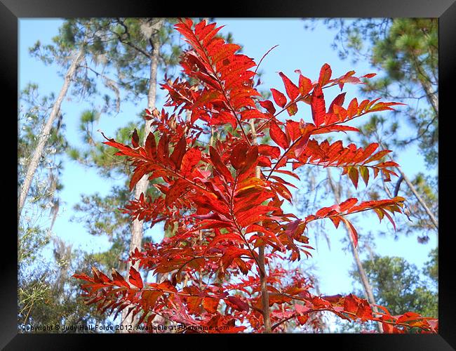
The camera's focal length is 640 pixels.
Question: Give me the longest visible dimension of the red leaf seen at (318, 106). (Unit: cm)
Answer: 6.5cm

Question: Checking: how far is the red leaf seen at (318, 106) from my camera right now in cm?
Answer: 102.2cm

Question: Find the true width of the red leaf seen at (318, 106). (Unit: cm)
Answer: 2.1cm

